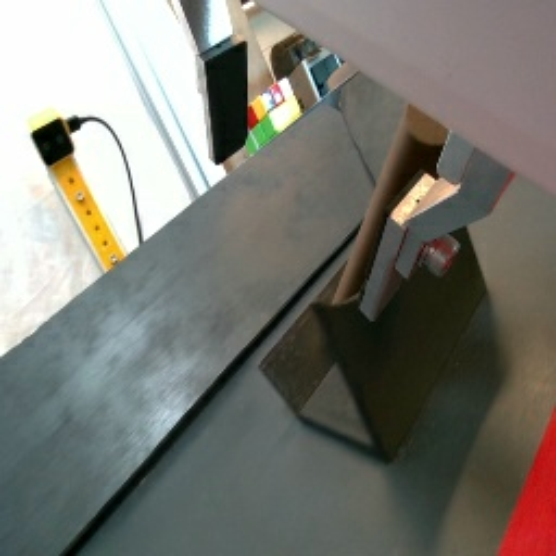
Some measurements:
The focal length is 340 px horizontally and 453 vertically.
Depth order question: does the spot at pixel x=450, y=507 come after the spot at pixel x=229, y=216 going away from the camera? Write 1 for yes and 0 for no.
0

I'd like the distance from the camera to the spot at pixel x=133, y=87. Roughly is fine. Reply in plain English.
In camera coordinates, the spot at pixel x=133, y=87 has a depth of 56 centimeters.

Could you check which is nearer to the camera, the spot at pixel x=55, y=294 or the spot at pixel x=276, y=40? Reply in plain English.
Comparing the spot at pixel x=55, y=294 and the spot at pixel x=276, y=40, the smaller distance from the camera belongs to the spot at pixel x=55, y=294.

Give an estimate of the distance between the spot at pixel x=55, y=294 and the spot at pixel x=450, y=507. Roughly is fine. Reply in plain English.
distance from the spot at pixel x=55, y=294 to the spot at pixel x=450, y=507 is roughly 54 centimeters

the spot at pixel x=502, y=331 or the spot at pixel x=192, y=448 nearer to camera
Reply in plain English.
The nearer to the camera, of the spot at pixel x=502, y=331 and the spot at pixel x=192, y=448, is the spot at pixel x=502, y=331.

